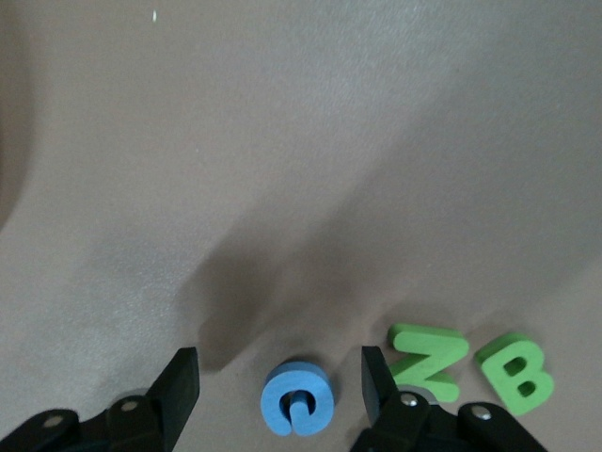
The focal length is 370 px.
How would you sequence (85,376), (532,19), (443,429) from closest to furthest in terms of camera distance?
1. (443,429)
2. (532,19)
3. (85,376)

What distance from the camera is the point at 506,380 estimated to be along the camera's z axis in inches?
6.06

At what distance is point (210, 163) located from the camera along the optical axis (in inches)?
5.80

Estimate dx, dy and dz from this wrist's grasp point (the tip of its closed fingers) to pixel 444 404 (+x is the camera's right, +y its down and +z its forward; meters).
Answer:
(0.075, 0.021, 0.000)

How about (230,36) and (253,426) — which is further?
(253,426)

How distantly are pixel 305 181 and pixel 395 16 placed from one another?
7.2 cm

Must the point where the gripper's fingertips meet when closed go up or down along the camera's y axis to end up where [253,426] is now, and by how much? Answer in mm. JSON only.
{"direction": "down", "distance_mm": 31}

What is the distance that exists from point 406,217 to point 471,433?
0.080 metres

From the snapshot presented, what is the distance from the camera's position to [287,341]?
0.521 feet

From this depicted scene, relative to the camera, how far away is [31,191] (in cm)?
14.9

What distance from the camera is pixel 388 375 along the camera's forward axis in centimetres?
12.8

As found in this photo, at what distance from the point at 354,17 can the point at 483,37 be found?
0.051 metres

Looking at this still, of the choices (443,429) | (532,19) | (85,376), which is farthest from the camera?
(85,376)

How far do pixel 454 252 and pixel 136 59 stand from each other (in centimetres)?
15.0

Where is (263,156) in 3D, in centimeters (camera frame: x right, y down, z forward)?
(-1.6, -2.8, 14.7)

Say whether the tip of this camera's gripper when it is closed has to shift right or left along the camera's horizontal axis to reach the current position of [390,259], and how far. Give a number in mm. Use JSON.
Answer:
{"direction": "right", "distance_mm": 48}

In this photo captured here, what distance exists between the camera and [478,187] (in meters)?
0.149

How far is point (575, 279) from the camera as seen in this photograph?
15.5 centimetres

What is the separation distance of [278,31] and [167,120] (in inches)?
2.19

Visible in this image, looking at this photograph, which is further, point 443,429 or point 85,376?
point 85,376

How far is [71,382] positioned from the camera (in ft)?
0.530

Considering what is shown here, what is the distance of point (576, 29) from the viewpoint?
13.9 cm

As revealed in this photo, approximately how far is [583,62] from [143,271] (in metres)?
0.196

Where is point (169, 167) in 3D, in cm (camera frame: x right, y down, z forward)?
(-5.4, -2.4, 14.7)

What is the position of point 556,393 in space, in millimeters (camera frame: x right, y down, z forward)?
(115, 75, 163)

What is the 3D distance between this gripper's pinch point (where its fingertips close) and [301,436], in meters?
0.038
